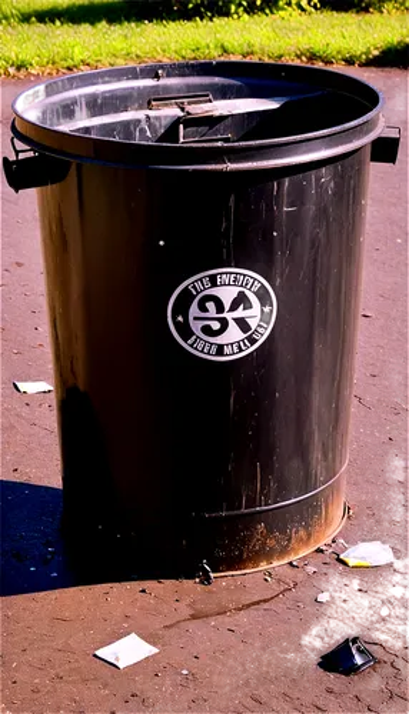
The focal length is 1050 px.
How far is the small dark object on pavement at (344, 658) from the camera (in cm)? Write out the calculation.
Edges: (324, 671), (363, 642)
Real size ~ 13.9 cm
Size in the image = sqrt((363 - 324)**2 + (671 - 642)**2) = 49 px
Depth = focal length * real size / size in the image = 1050 * 13.9 / 49 = 297.9 cm
